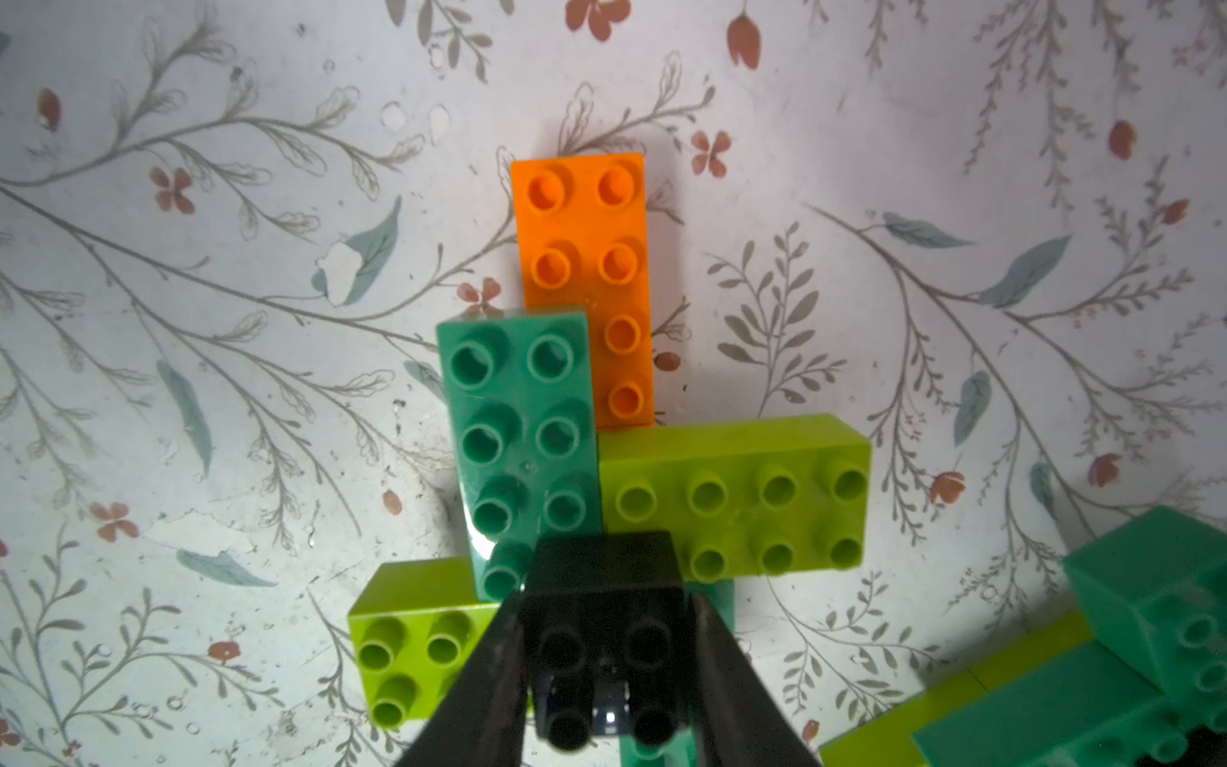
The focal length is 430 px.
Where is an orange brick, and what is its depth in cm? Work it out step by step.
Location: (581, 206)
Opposite edges: (524, 297), (649, 289)
Size in pixels = √((649 - 524)² + (297 - 289)²) = 125 px
Actual size ≈ 3.1 cm
Distance = focal length × actual size / size in pixels = 430 × 3.1 / 125 = 10.7 cm
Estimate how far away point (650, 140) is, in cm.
11.9
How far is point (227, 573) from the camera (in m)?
0.15
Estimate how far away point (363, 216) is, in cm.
12.1
